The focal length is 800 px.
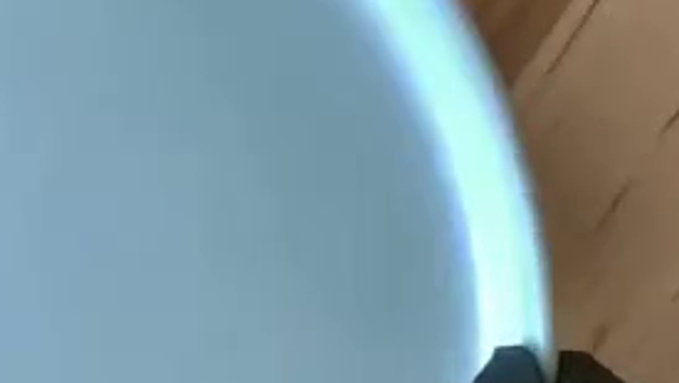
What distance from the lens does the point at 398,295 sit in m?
0.124

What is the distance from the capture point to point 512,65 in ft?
0.399

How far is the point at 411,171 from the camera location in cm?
11.9

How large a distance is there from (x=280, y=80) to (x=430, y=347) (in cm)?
4.6

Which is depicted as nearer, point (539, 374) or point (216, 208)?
point (539, 374)

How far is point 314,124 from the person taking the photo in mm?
123

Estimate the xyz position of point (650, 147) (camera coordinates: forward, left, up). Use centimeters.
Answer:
(12.2, -4.9, 0.7)

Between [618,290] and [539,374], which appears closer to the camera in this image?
[539,374]

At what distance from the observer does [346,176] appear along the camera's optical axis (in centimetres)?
12.3

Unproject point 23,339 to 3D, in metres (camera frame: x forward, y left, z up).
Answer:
(0.146, 0.053, -0.026)

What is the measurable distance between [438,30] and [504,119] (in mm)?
15

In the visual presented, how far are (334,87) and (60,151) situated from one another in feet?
0.151

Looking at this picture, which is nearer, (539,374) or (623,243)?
(539,374)

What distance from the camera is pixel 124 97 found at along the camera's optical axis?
13.0 cm

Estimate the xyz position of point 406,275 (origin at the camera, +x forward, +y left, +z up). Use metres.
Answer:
(0.123, -0.011, -0.013)

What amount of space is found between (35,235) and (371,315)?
0.057m

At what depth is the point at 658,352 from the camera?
0.424ft

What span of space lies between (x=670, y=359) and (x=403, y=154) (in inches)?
2.33

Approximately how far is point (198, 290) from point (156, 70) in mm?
35

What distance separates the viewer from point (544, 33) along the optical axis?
0.120 meters

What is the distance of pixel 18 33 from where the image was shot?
131 millimetres
